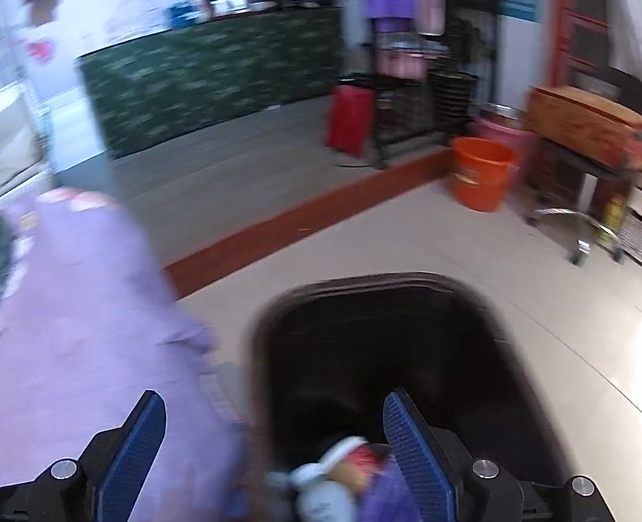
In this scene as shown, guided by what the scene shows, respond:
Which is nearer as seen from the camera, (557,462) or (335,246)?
(557,462)

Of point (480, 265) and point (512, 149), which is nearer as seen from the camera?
point (480, 265)

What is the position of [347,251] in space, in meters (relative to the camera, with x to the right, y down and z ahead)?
(0.095, -0.035, 1.338)

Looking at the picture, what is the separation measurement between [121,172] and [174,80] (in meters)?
0.684

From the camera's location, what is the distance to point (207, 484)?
19.3 cm

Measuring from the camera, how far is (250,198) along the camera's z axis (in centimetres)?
141.6

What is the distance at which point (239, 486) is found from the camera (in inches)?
8.66

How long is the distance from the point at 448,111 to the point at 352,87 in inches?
22.63

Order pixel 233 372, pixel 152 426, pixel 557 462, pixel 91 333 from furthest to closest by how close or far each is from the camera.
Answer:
pixel 233 372 → pixel 91 333 → pixel 557 462 → pixel 152 426

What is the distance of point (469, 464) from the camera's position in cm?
7.3

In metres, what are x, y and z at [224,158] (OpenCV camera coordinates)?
(-0.473, -0.528, 1.780)

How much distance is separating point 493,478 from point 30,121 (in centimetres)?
184.3

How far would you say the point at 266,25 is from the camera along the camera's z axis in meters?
2.151

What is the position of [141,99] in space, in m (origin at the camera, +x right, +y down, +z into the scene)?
(-1.064, -1.034, 1.926)

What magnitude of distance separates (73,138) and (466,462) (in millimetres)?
2841

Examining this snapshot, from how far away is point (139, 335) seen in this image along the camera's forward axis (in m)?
0.228

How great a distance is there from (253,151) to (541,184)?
1509 millimetres

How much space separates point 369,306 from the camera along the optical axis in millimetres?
329

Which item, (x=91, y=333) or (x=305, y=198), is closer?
(x=91, y=333)

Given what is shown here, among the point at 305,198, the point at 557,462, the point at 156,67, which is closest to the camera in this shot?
the point at 557,462

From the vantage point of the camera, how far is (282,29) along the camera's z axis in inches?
87.87

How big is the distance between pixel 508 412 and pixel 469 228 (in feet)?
4.273

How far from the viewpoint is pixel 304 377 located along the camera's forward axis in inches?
13.92
